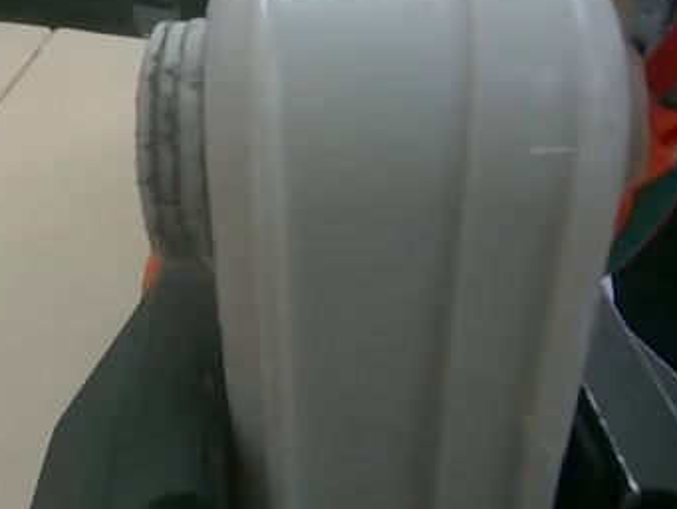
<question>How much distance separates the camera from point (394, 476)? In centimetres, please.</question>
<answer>Close to 6.0 cm.</answer>
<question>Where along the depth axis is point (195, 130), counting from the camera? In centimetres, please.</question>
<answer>It's roughly 6.2 cm from the lens.</answer>
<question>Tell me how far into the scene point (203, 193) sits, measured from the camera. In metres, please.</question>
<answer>0.063 m, roughly.</answer>
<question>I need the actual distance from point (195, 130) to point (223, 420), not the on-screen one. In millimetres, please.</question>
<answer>Close to 23 mm.</answer>
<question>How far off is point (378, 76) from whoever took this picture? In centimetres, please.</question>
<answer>Estimated at 5.6 cm.</answer>
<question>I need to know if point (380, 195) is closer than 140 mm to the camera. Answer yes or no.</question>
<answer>yes</answer>
